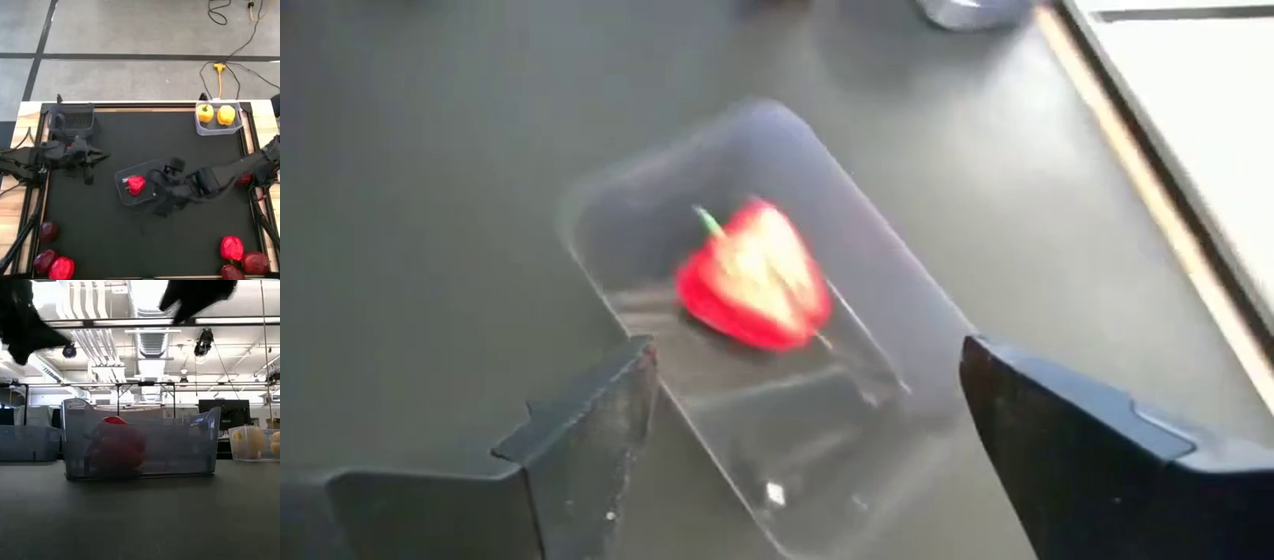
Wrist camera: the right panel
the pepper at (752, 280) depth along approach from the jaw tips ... 14.0 centimetres
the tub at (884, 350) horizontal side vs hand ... Right
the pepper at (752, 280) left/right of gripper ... Left
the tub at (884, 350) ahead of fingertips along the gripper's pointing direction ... 19.0 centimetres
